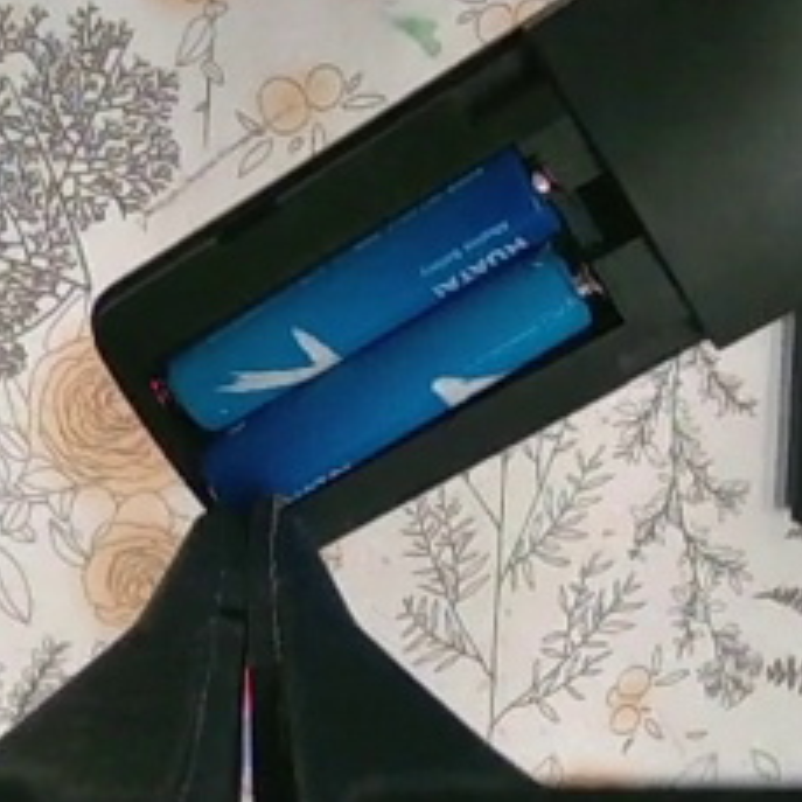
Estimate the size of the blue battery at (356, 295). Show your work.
Actual size ≈ 4.3 cm
Endpoints: (176, 401), (540, 189)
Size in the image = √((540 - 176)² + (401 - 189)²) = 421 px
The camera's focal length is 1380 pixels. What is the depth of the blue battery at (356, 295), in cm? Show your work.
Depth = focal length × actual size / size in the image = 1380 × 4.3 / 421 = 14.1 cm
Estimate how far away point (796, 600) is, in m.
0.361
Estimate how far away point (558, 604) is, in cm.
34.8
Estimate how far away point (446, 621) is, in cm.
34.4
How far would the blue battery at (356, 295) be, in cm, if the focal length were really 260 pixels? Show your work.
Depth = focal length × actual size / size in the image = 260 × 4.3 / 421 = 2.7 cm
